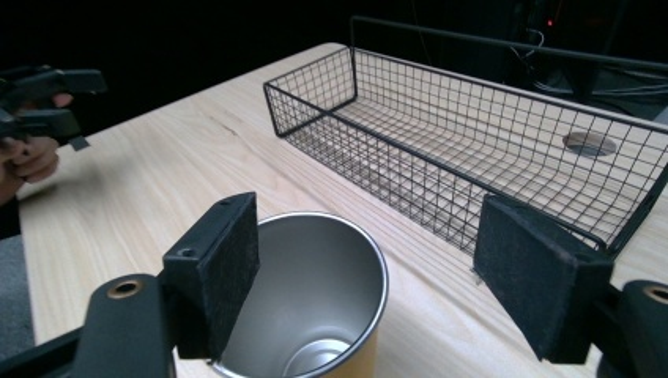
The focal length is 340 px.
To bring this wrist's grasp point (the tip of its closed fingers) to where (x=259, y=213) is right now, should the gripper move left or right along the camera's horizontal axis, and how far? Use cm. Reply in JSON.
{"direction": "left", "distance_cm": 8.5}

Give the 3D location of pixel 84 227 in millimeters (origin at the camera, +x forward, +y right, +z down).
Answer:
(369, -271, 42)

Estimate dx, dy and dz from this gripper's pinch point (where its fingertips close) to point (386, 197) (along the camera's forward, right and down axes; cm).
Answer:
(23.2, 4.5, 0.2)

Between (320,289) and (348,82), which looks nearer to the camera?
(320,289)

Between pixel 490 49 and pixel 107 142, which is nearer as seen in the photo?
pixel 107 142

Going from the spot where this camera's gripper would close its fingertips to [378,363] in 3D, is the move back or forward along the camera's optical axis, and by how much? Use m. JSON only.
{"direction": "forward", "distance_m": 0.110}

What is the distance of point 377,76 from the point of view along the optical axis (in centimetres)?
57.7

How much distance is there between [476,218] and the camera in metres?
0.310

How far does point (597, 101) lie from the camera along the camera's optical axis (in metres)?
1.690

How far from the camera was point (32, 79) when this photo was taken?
0.373 metres

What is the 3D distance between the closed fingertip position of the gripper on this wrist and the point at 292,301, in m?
0.124

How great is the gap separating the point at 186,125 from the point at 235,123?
0.083 meters

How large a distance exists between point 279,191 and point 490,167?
0.225 m

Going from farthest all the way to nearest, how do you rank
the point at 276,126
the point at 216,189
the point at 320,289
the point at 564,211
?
the point at 276,126 → the point at 216,189 → the point at 564,211 → the point at 320,289

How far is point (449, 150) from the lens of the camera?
1.285 ft

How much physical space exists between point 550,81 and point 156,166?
209.7cm

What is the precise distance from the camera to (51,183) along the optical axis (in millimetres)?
447

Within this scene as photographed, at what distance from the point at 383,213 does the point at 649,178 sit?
249 millimetres

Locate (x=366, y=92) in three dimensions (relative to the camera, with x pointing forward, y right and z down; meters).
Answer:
(0.535, 0.051, -0.151)

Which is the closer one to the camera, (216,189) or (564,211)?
(564,211)

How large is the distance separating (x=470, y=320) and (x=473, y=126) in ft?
0.857

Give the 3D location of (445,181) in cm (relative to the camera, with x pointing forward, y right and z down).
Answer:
(34.9, 11.4, -0.7)

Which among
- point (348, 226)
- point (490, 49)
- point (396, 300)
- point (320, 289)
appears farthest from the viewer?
point (490, 49)

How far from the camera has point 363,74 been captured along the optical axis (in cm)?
59.1

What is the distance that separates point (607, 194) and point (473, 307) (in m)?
0.184

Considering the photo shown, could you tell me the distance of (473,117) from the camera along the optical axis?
439 mm

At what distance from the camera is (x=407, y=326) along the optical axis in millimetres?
239
